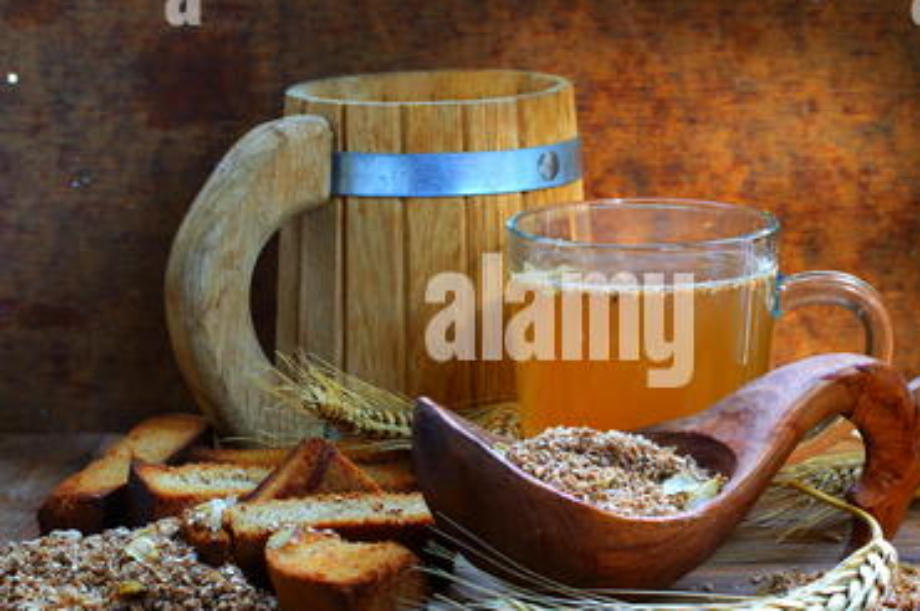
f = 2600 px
(1) How long is the wooden mug handle at <230, 267> in actual size? Roughly is fine. Tell me briefly.
Solution: 0.14m or so.
(2) Tell me how far into the scene the bread crust at <326, 517> sits, measured from the camera. Roughly is fine. Tell me briefly.
Solution: Around 1.08m.
